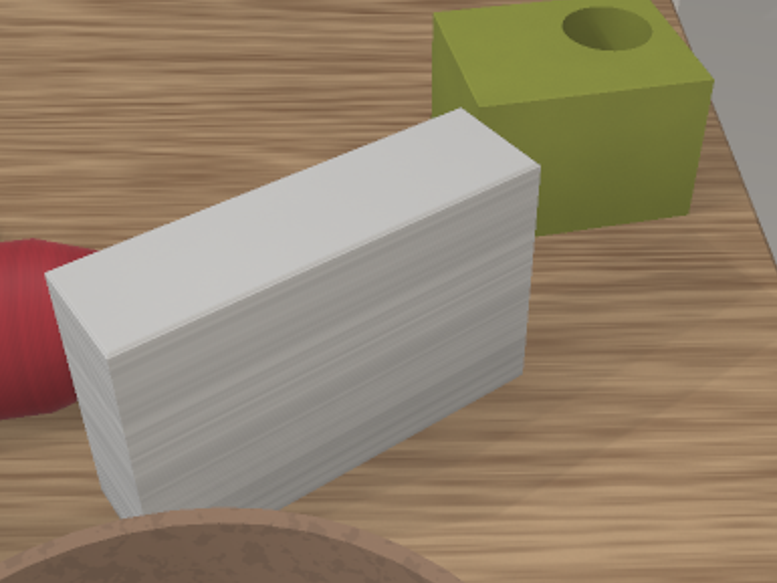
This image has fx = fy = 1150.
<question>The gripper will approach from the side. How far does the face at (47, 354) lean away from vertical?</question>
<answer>approx. 22 degrees</answer>
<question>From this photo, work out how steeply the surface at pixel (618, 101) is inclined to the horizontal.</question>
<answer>approx. 89 degrees</answer>
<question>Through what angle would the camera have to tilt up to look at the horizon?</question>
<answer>approx. 42 degrees</answer>
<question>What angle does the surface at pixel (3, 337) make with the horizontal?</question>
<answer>approx. 53 degrees</answer>
